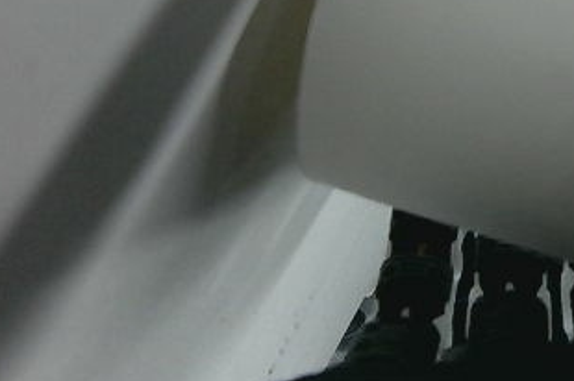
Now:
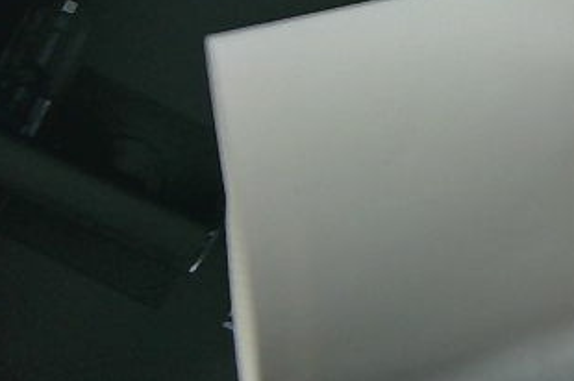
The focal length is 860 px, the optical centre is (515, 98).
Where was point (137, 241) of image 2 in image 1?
out of view
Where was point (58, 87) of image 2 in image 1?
out of view
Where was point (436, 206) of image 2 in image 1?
out of view
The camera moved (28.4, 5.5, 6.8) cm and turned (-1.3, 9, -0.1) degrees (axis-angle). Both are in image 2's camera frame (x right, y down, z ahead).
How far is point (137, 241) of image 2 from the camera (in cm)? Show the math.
Match in image 1: out of view, so can't triangulate
Depth by eye ≈ 49.4 cm
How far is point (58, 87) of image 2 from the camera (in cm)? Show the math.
Match in image 1: out of view, so can't triangulate
Depth by eye ≈ 56.6 cm
